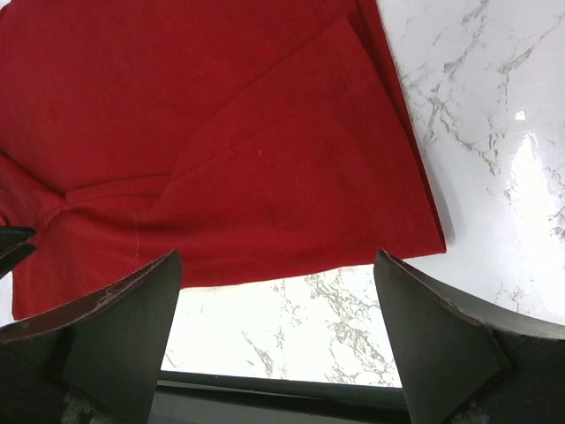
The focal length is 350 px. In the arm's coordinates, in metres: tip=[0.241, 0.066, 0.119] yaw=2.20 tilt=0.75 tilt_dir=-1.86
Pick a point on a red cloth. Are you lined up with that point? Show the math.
Red cloth: at (232, 132)
Where the gripper would land if lowered straight down: (354, 203)
Gap right in the picture: about -0.098 m
Gap up in the picture: about 0.045 m
Picture right, in the arm's axes = (cos(yaw), sin(yaw)) = (cos(2.20), sin(2.20)) = (-0.589, 0.808)
Picture up, in the arm's axes = (-sin(yaw), cos(yaw)) = (-0.808, -0.589)
Move = gap right * picture right + gap up * picture up = -0.098 * (-0.589, 0.808) + 0.045 * (-0.808, -0.589) = (0.021, -0.106) m
New position = tip + move = (0.241, 0.066) + (0.021, -0.106) = (0.262, -0.040) m
Length of the move = sqrt(0.021^2 + (-0.106)^2) = 0.108 m
Lined up (within 0.02 m)? 0.108 >= 0.02, so no
